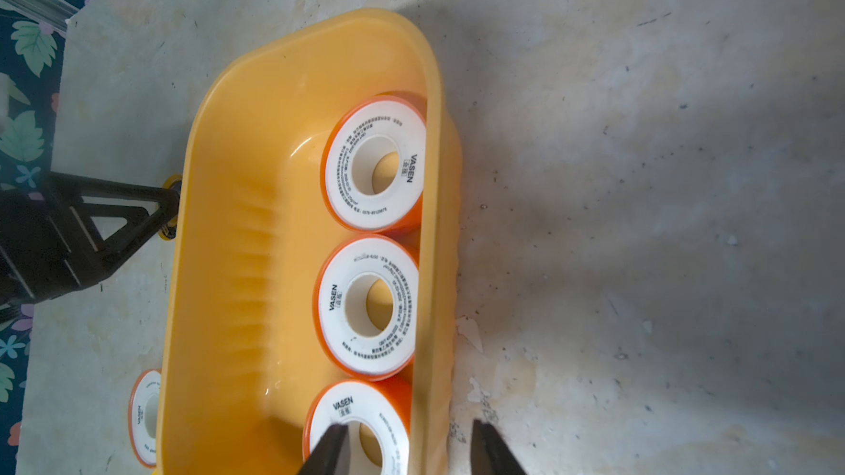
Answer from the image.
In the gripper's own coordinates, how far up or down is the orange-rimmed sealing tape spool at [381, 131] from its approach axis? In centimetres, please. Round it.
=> up 7
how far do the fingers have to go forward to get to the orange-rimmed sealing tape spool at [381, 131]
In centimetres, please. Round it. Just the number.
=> 12
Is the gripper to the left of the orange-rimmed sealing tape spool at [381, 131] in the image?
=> no
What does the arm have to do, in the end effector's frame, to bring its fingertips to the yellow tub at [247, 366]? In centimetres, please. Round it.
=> left 10, down 6, forward 10
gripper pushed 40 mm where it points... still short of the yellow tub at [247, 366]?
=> yes
